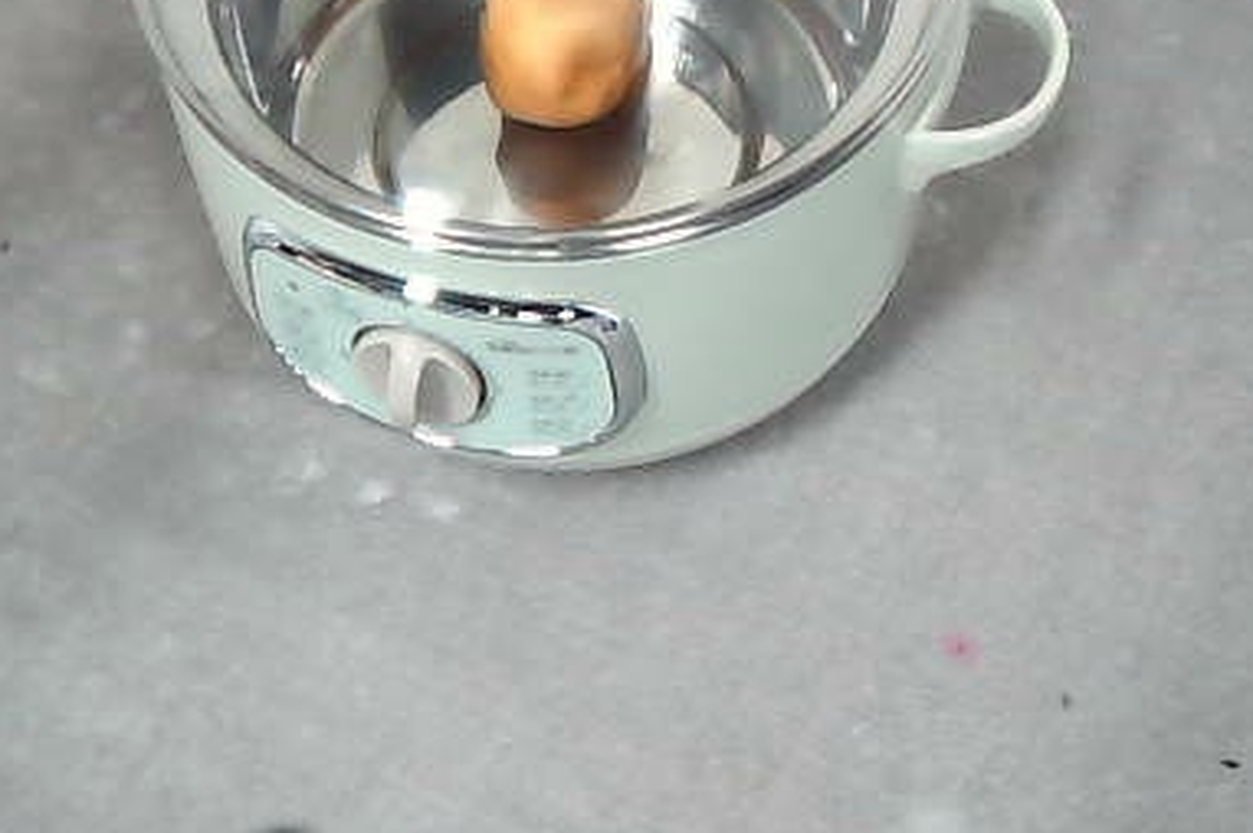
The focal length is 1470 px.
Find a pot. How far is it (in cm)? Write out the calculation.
Position in the image: (628, 286)
Opposite edges: (178, 131), (1038, 131)
Size in the image = 1038 - 178 = 860 px
Actual size ≈ 24.1 cm
Depth = focal length * actual size / size in the image = 1470 * 24.1 / 860 = 41.2 cm
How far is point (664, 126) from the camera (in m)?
0.531
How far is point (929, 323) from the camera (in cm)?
53.2
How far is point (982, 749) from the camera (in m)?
0.466
